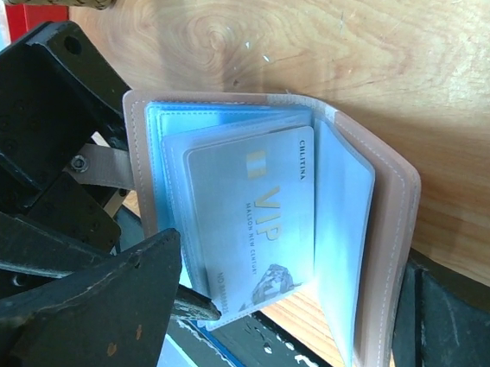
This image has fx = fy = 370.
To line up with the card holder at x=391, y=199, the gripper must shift right.
